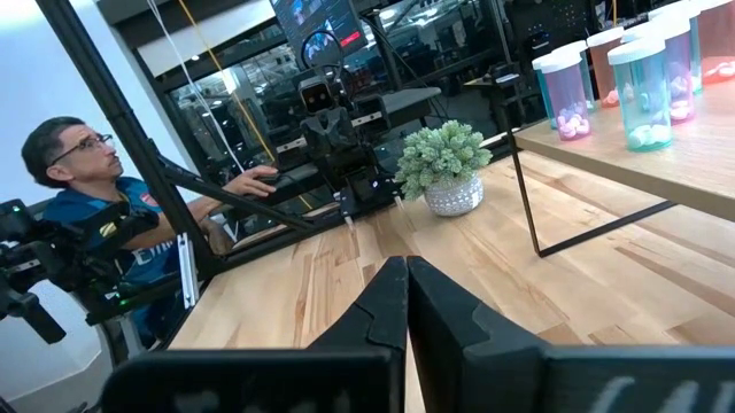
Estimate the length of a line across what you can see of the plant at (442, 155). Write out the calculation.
Physical span ≈ 12.7 cm
Edges: (400, 170), (480, 142)
Span in the image = √((480 - 400)² + (170 - 142)²) = 85 px
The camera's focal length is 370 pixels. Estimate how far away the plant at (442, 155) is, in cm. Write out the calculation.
Distance = focal length · physical span / span in the image = 370 · 12.7 / 85 = 55.3 cm
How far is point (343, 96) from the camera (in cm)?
60.5
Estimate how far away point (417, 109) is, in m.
1.106
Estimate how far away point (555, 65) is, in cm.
26.7
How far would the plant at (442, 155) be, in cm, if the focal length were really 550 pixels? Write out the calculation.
Distance = focal length · physical span / span in the image = 550 · 12.7 / 85 = 82.2 cm
